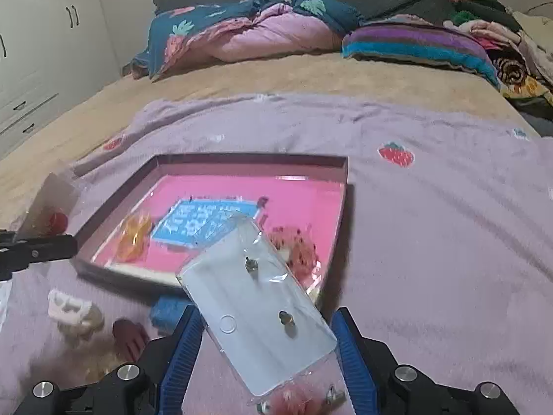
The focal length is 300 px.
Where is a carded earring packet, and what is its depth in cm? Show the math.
Position in the image: (257, 310)
Endpoints: (211, 244), (299, 375)
Size in the image = √((299 − 211)² + (375 − 244)²) = 158 px
Actual size ≈ 6.5 cm
Distance = focal length × actual size ÷ size in the image = 300 × 6.5 ÷ 158 = 12.3 cm
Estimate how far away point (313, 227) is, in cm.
33.0
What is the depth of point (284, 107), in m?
0.595
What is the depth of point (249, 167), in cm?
41.9
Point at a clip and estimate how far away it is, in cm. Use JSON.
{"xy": [75, 310], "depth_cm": 26.0}
